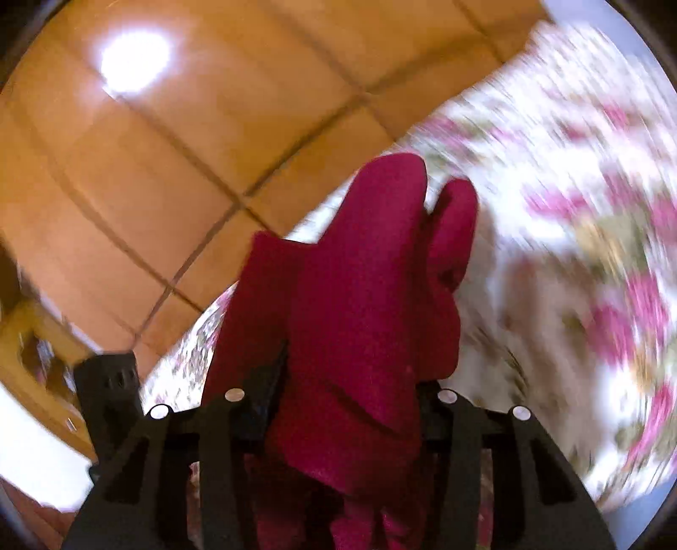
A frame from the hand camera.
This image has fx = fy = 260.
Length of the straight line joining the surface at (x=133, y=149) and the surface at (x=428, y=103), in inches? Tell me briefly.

The Euclidean distance from the surface at (x=133, y=149) to the surface at (x=428, y=103) measures 28.7 inches.

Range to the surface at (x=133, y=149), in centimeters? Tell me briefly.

The estimated depth of the surface at (x=133, y=149) from the camera is 44.1 centimeters.

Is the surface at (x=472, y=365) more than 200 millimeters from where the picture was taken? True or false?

false

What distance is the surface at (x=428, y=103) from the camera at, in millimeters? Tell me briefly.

In camera coordinates, the surface at (x=428, y=103) has a depth of 454 millimeters.

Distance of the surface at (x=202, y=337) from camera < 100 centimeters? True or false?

true

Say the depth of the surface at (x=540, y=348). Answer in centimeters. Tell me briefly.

The surface at (x=540, y=348) appears at a camera distance of 10.9 centimeters.

